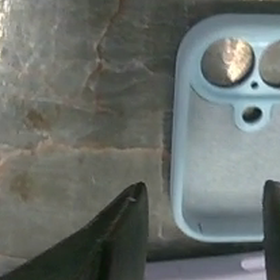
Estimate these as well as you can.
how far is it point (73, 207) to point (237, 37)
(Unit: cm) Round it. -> 8 cm
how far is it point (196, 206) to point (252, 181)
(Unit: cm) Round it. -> 2 cm
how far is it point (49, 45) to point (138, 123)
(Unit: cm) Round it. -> 4 cm
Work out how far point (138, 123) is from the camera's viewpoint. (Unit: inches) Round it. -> 7 in
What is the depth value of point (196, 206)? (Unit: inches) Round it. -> 7 in
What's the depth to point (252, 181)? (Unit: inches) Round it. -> 7 in
